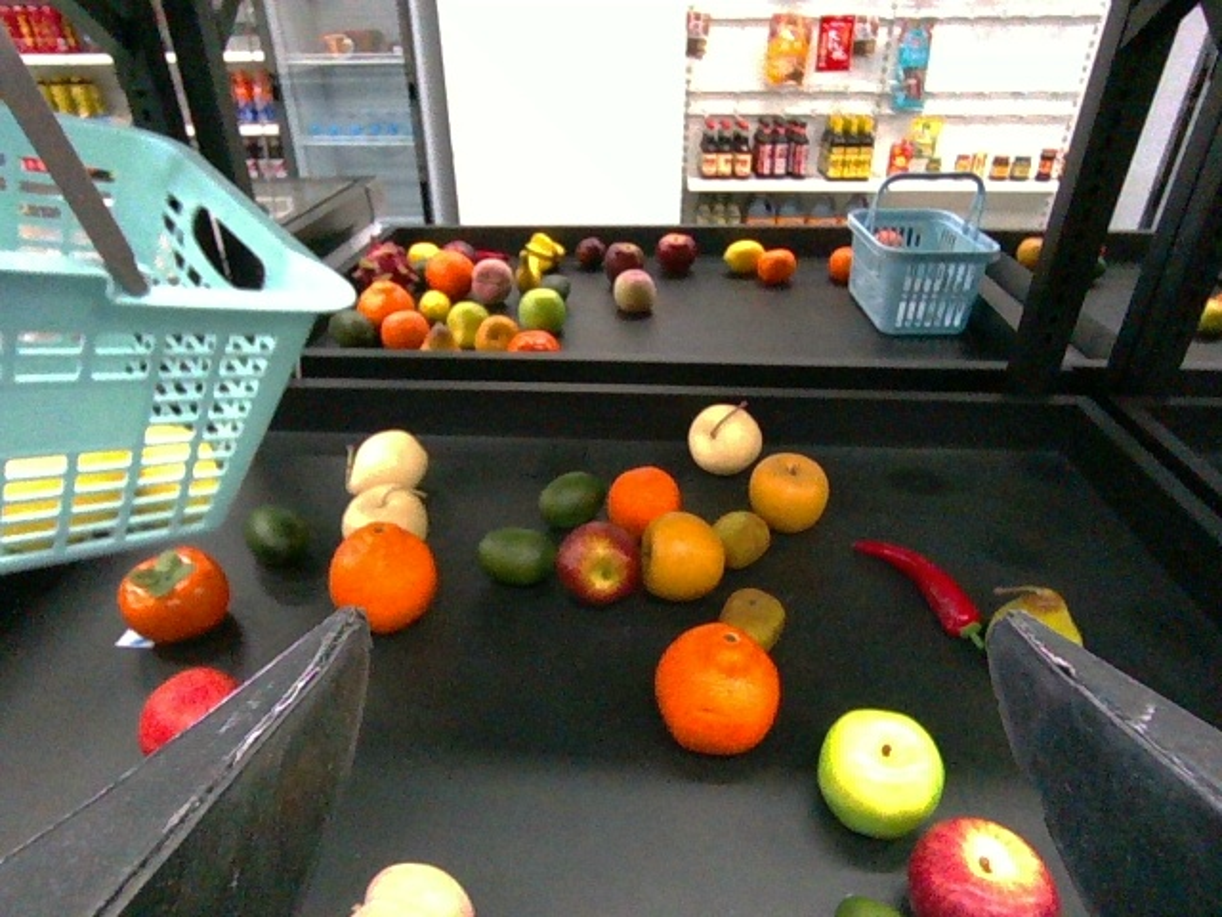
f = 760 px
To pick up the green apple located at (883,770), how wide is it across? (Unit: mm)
Roughly 85mm
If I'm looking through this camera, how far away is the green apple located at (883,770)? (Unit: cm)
Roughly 51.3cm
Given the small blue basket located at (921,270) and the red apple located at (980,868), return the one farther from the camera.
The small blue basket
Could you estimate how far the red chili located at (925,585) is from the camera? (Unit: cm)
Roughly 74.1cm
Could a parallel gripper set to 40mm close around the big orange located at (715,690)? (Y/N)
N
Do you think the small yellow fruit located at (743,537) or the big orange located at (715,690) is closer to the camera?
The big orange
